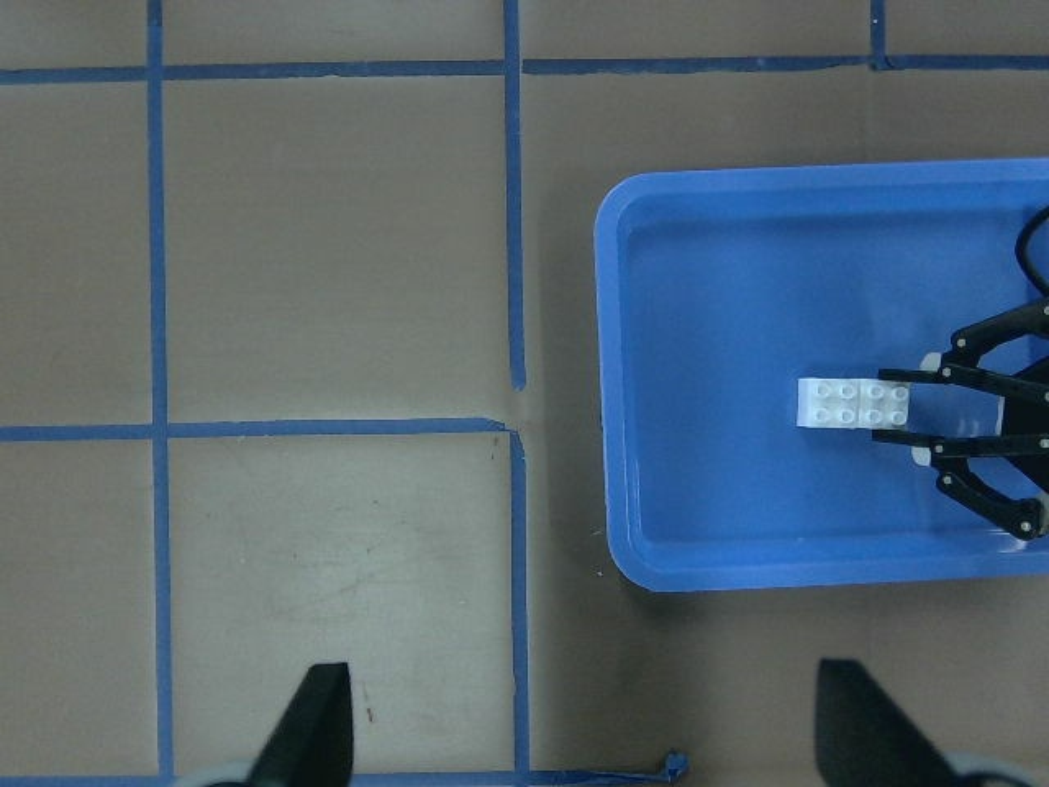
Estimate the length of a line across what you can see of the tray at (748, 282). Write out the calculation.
Actual size ≈ 26.2 cm
Opposite edges: (820, 168), (837, 582)
Size in the image = √((837 - 820)² + (582 - 168)²) = 414 px
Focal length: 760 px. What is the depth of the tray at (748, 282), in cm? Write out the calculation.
Distance from the camera = focal length × actual size / size in the image = 760 × 26.2 / 414 = 48.1 cm
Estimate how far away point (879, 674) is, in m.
0.513
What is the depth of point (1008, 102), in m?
0.512
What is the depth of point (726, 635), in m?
0.513
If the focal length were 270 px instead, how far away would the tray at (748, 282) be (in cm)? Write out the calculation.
Distance from the camera = focal length × actual size / size in the image = 270 × 26.2 / 414 = 17.1 cm
